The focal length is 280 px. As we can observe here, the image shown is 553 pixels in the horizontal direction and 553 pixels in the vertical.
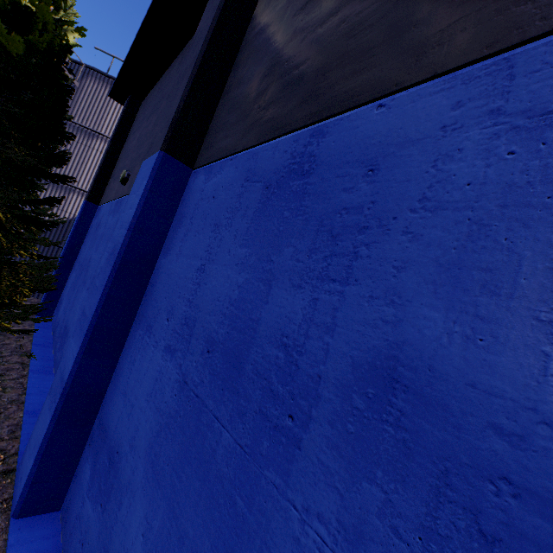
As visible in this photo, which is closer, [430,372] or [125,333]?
[430,372]

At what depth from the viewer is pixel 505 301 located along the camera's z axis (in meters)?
1.03

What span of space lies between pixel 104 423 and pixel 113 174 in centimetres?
1105

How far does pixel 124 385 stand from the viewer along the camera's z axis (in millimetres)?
3438

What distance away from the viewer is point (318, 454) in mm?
1365

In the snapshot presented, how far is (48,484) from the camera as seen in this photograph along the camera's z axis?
11.7 feet

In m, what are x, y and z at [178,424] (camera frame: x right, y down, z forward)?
(-0.82, 1.25, 2.32)

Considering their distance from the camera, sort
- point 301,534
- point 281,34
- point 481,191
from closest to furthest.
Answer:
point 481,191 → point 301,534 → point 281,34

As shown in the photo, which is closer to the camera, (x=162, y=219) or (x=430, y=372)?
(x=430, y=372)

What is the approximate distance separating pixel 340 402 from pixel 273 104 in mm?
2913

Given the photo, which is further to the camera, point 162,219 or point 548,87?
point 162,219

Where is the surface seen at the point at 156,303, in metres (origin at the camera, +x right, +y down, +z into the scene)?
(-1.53, 0.35, 3.53)

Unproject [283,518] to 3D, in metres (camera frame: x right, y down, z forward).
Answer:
(0.04, 1.22, 1.39)

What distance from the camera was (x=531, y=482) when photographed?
0.85 meters

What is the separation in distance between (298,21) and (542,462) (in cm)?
416

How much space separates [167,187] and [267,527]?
3929 millimetres

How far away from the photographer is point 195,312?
8.92ft

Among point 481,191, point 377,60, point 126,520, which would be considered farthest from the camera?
point 126,520

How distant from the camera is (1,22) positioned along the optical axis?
6.30 m

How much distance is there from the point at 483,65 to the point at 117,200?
30.6ft

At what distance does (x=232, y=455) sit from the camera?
1771 millimetres

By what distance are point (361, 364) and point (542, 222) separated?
909 mm

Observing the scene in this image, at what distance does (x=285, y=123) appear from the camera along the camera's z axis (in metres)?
2.61
